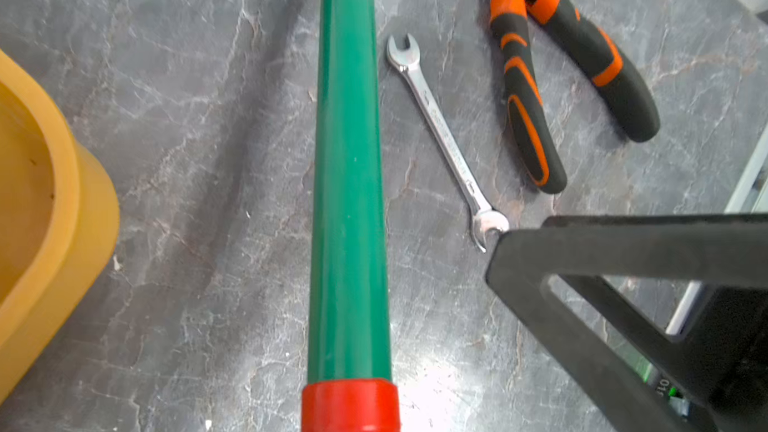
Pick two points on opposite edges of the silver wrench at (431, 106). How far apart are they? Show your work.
True span ~ 12.5 cm
Opposite edges: (399, 38), (490, 230)
Span in pixels = sqrt((490 - 399)**2 + (230 - 38)**2) = 212 px
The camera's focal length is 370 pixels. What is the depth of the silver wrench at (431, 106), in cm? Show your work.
Distance = focal length * true span / span in pixels = 370 * 12.5 / 212 = 21.8 cm
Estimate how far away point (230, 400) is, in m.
0.206
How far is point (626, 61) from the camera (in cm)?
22.8
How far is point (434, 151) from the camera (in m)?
0.231
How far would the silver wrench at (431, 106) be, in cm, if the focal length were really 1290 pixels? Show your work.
Distance = focal length * true span / span in pixels = 1290 * 12.5 / 212 = 76.1 cm
